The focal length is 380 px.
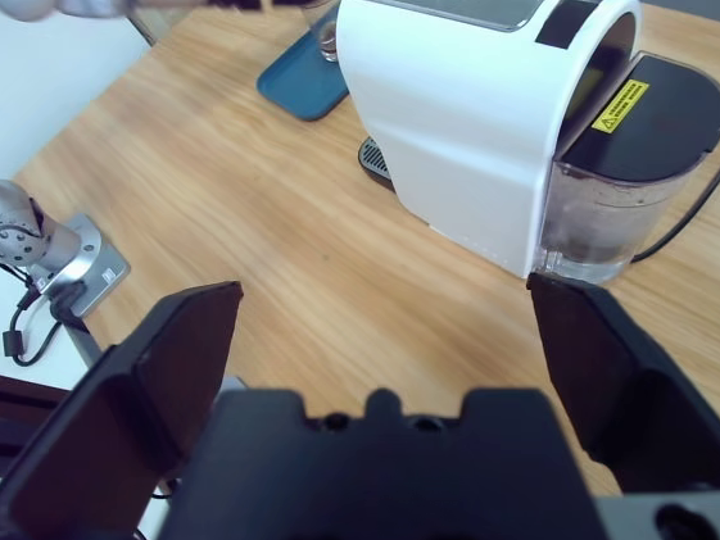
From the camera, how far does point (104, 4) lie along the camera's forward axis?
17.02 inches

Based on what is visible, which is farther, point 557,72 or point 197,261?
point 197,261

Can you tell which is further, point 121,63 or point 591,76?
point 121,63

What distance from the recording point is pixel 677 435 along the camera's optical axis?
0.200 feet

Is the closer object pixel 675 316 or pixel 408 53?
pixel 408 53

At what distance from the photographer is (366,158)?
488mm

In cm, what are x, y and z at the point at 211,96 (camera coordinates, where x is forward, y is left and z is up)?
(70.6, 25.6, 29.8)

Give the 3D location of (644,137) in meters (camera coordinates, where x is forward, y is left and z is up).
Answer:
(0.218, -0.167, 0.078)

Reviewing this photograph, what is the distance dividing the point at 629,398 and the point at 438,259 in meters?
0.350

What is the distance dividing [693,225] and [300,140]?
48.7cm

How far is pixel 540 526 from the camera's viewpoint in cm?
3.9

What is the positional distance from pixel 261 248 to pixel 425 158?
0.262m

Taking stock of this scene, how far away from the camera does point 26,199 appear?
0.513 m

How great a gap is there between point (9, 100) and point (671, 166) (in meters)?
1.075

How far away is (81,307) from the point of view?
54.9cm

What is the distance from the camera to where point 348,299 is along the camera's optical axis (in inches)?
16.88

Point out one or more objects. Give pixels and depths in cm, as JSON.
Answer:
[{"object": "machine", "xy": [480, 119], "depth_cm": 25.3}]

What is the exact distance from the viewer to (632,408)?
0.232 ft
